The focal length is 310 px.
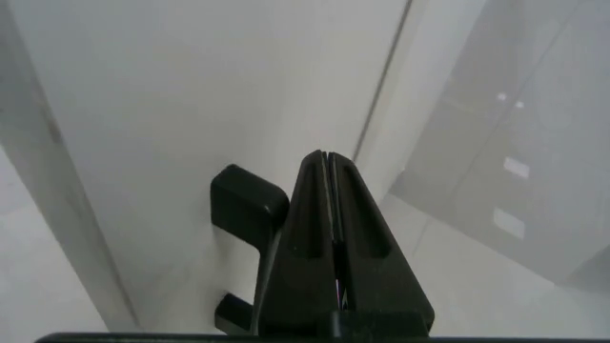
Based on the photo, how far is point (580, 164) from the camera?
0.767 metres

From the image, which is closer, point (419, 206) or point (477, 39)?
point (477, 39)

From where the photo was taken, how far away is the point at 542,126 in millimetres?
778

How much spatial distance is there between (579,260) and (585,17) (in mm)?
623

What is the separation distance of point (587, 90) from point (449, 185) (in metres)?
0.397

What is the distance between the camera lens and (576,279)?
34.00 inches

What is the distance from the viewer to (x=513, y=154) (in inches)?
33.14

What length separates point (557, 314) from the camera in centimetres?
86.9

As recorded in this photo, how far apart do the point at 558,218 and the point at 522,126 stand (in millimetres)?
283

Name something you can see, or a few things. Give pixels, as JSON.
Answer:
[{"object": "black door handle", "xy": [246, 194]}]

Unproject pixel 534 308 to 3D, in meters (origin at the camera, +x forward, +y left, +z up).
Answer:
(0.875, -0.661, -0.390)

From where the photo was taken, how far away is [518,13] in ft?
2.338

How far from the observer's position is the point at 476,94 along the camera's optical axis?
0.821 m

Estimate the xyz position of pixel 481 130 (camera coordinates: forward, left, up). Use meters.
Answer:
(0.859, -0.500, 0.116)

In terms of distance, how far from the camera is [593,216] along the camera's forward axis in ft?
2.610

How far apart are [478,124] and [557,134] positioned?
0.177 m

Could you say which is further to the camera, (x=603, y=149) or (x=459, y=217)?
(x=459, y=217)
